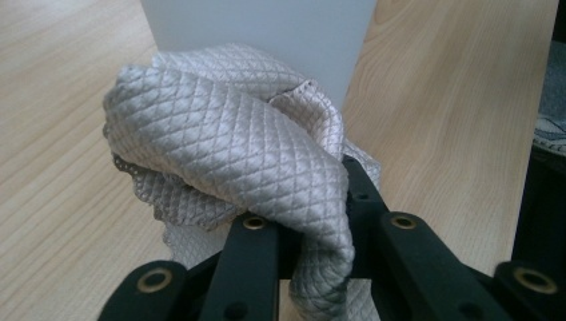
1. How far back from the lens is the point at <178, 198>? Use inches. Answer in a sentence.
The point at <178, 198> appears at a camera distance of 3.4 inches.
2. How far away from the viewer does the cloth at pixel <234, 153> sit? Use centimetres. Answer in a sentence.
The cloth at pixel <234, 153> has a depth from the camera of 6.8 centimetres.
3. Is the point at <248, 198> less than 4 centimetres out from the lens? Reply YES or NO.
NO.
